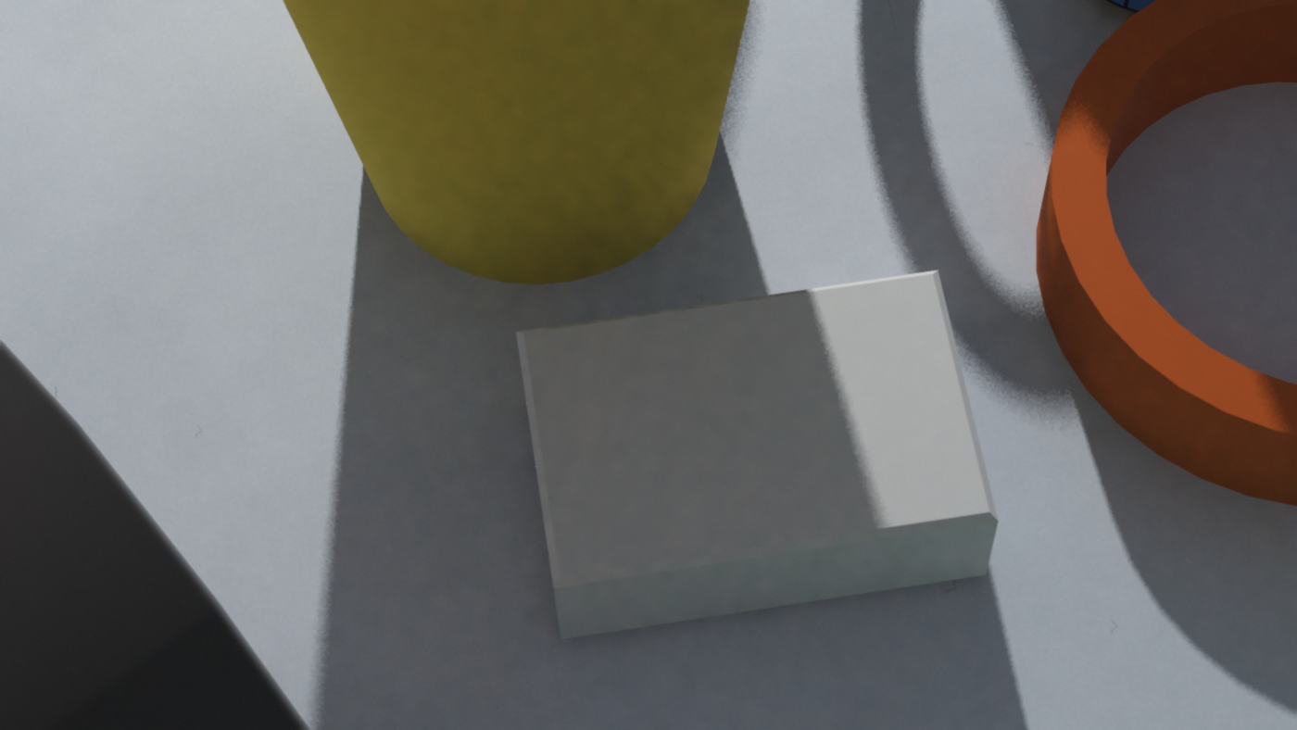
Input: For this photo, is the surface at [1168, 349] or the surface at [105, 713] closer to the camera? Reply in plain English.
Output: Between the surface at [105, 713] and the surface at [1168, 349], the nearer to the camera turns out to be the surface at [105, 713].
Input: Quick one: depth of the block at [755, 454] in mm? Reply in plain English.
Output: Along the camera's viewing axis, the block at [755, 454] is 401mm out.
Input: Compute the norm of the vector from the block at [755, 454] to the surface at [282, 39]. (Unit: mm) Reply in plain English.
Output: Measured in 3D, the distance from the block at [755, 454] to the surface at [282, 39] is 132mm.
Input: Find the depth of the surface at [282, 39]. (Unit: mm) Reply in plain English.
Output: The photo places the surface at [282, 39] at a depth of 469mm.
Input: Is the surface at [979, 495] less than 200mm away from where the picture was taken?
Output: no
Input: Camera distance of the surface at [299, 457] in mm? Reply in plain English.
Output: The surface at [299, 457] has a depth from the camera of 428mm.
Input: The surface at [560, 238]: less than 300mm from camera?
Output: no
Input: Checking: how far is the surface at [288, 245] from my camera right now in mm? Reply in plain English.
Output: The surface at [288, 245] appears at a camera distance of 448mm.
